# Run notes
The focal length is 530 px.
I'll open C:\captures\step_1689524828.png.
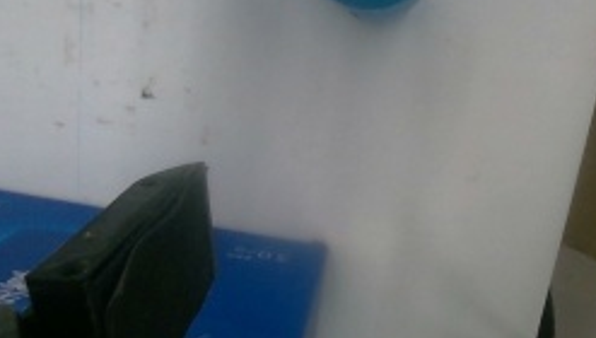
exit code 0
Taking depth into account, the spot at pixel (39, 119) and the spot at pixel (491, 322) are 30.5 cm apart.
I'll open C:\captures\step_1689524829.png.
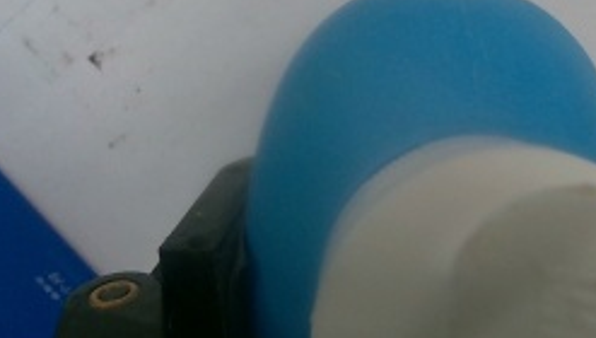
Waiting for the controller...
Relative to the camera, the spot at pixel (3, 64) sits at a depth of 27.8 cm.
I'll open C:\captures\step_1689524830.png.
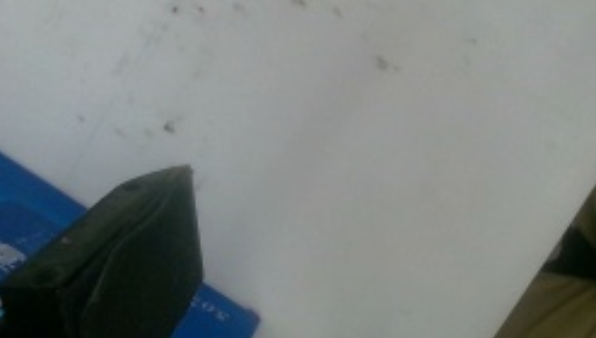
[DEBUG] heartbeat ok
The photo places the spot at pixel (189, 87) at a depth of 35.1 cm.
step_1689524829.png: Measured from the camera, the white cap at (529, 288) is 5.2 cm away.
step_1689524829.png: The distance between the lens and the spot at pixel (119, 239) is 28.8 cm.
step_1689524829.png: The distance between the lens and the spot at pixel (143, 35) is 26.9 cm.
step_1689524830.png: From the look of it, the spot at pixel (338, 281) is 35.2 cm from the camera.
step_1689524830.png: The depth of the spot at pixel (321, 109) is 34.2 cm.
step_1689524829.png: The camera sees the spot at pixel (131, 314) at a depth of 6.9 cm.
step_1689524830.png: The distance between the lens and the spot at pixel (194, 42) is 34.8 cm.
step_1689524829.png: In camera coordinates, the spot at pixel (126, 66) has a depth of 27.3 cm.
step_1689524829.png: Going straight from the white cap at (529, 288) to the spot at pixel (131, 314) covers 4.8 cm.
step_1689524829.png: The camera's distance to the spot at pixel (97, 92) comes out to 27.6 cm.
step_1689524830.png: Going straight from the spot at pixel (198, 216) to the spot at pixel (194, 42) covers 11.3 cm.
